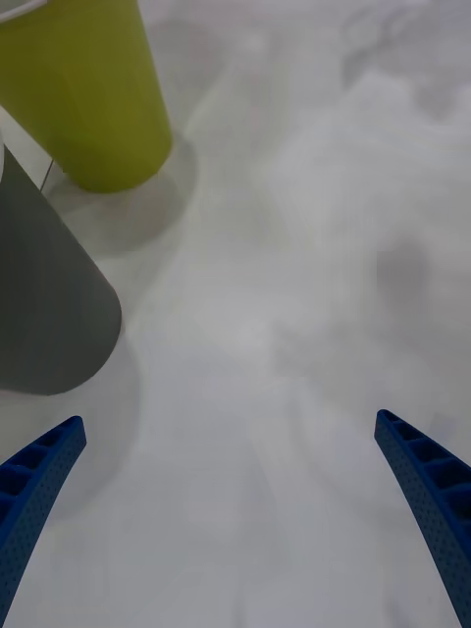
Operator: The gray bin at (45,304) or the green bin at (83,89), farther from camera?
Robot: green bin
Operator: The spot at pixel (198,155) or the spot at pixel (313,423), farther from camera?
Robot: spot at pixel (198,155)
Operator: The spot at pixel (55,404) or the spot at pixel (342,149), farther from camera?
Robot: spot at pixel (342,149)
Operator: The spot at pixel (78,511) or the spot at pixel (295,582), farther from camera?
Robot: spot at pixel (78,511)
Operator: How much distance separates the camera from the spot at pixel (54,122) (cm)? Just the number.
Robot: 39.5
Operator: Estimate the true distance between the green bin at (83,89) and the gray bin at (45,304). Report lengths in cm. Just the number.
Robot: 22.2
